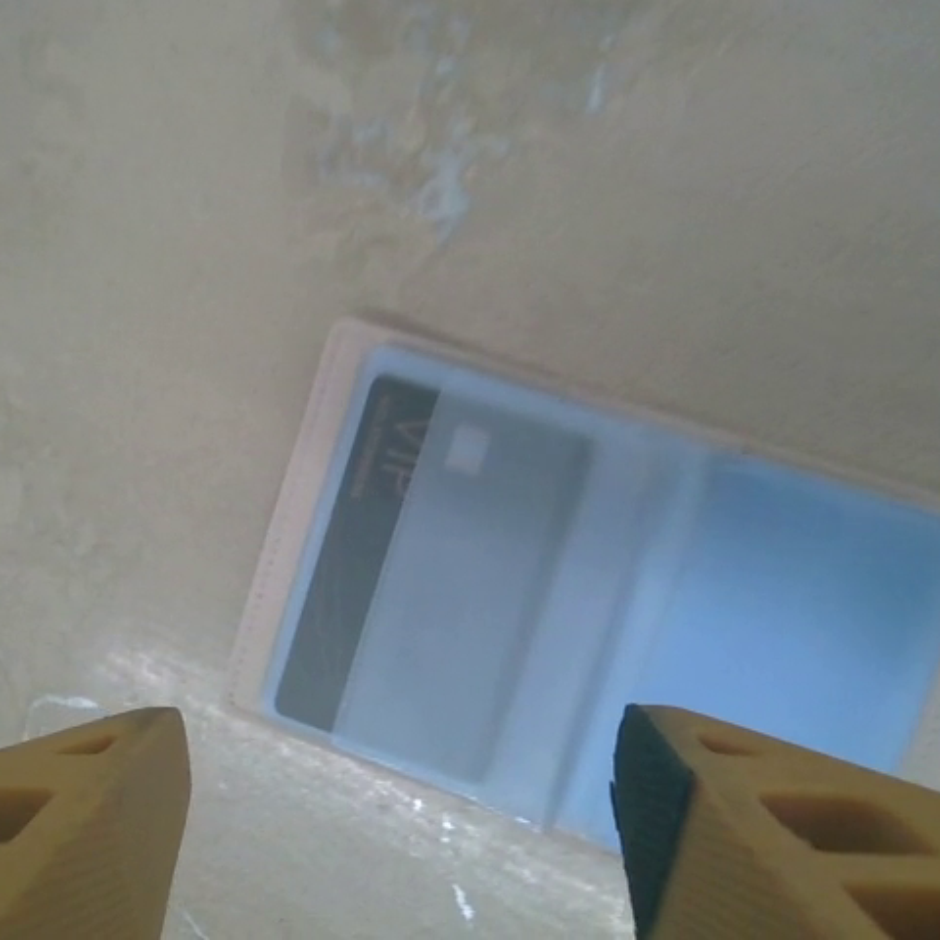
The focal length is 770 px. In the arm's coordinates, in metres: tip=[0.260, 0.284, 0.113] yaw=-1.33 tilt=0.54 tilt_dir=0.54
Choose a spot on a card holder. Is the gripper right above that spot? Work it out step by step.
Card holder: at (848, 608)
Going straight down, the gripper lands at: (478, 621)
Gap right in the picture ≈ 0.084 m
Gap up in the picture ≈ 0.005 m
Picture right, in the arm's axes = (cos(yaw), sin(yaw)) = (cos(-1.33), sin(-1.33)) = (0.238, -0.971)
Picture up, in the arm's axes = (-sin(yaw), cos(yaw)) = (0.971, 0.238)
Move = gap right × picture right + gap up × picture up = 0.084 × (0.238, -0.971) + 0.005 × (0.971, 0.238) = (0.025, -0.080) m
Target = tip + move = (0.260, 0.284) + (0.025, -0.080) = (0.285, 0.204) m
Distance to move = √(0.025² + (-0.080)²) = 0.084 m
Lined up (within 0.02 m)? 0.084 ≥ 0.02, so no
